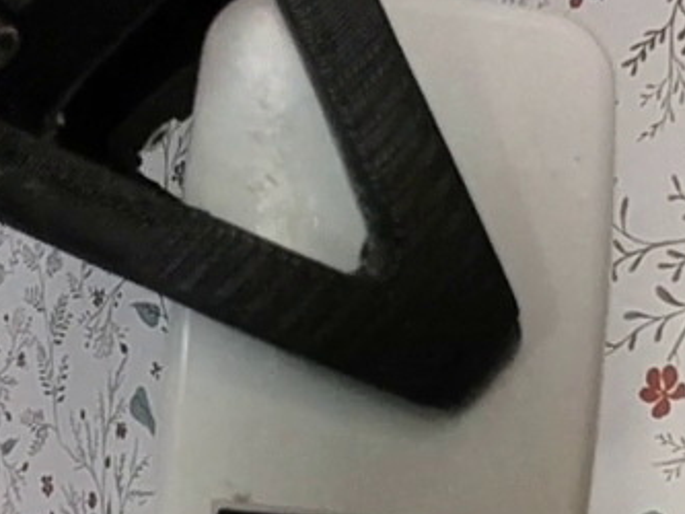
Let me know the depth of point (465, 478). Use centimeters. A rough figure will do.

8 centimeters

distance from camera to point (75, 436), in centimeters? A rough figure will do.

45 centimeters

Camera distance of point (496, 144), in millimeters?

79 millimeters

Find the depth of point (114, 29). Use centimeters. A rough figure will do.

8 centimeters

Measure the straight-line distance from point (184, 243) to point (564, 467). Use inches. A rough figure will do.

2 inches

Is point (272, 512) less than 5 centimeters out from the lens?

no

